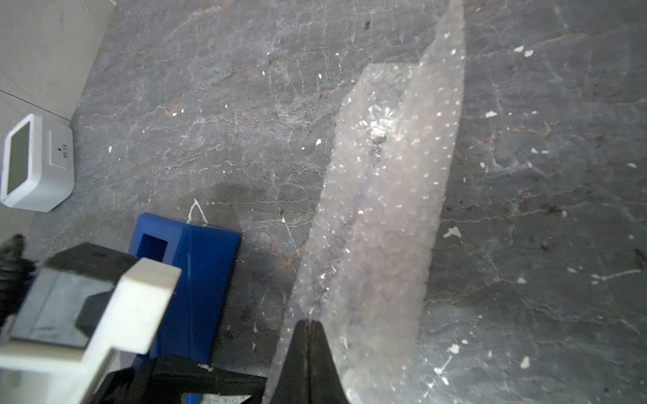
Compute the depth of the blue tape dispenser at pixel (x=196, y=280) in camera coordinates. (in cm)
About 18.1cm.

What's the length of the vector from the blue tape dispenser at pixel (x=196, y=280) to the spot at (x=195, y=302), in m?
0.017m

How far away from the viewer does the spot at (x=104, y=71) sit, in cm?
39.5cm or so.

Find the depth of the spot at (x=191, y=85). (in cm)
The spot at (x=191, y=85) sits about 30.1cm away.

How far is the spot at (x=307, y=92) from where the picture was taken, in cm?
Roughly 23.4cm.

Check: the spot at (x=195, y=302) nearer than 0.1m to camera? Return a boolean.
false

